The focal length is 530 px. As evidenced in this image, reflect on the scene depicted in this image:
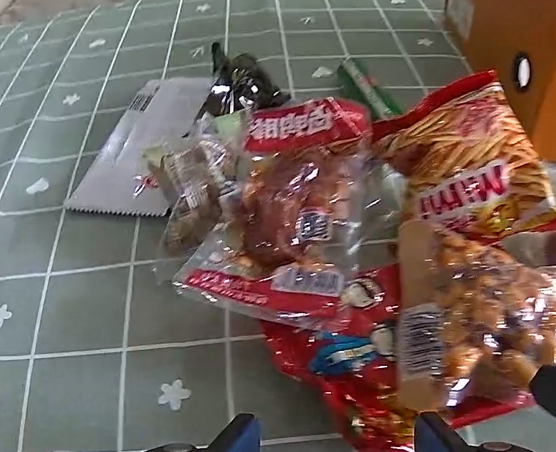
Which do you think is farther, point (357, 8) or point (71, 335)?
point (357, 8)

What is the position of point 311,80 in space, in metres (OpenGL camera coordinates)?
(0.022, 0.105, -0.372)

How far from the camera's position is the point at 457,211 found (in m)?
0.231

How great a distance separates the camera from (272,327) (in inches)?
8.15

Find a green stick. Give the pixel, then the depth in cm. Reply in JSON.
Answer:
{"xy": [369, 87], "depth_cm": 32.3}

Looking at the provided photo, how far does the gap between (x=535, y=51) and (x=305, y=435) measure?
25.1cm

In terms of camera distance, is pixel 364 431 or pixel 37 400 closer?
pixel 364 431

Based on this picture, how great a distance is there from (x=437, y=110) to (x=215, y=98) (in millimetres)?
124

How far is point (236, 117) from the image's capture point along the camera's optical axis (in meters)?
0.275

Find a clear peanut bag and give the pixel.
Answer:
[483, 322]

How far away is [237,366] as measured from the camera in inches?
8.48

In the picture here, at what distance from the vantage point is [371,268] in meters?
0.217

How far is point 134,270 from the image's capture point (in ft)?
0.835

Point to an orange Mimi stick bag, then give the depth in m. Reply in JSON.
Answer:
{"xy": [469, 159], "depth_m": 0.229}

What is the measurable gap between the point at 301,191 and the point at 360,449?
11.8 centimetres

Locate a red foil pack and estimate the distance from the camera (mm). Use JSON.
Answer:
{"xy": [355, 386], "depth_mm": 180}

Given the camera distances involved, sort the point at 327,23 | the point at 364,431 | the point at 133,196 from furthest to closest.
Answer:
the point at 327,23
the point at 133,196
the point at 364,431

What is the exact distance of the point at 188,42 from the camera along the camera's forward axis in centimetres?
42.6

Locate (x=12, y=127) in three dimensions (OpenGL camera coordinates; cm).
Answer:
(-19.8, 7.8, -35.6)

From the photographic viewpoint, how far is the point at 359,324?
19.6cm

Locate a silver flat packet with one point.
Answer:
(142,151)

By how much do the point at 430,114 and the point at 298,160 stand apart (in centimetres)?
7.0

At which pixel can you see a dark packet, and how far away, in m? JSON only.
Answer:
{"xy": [241, 80], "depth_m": 0.317}
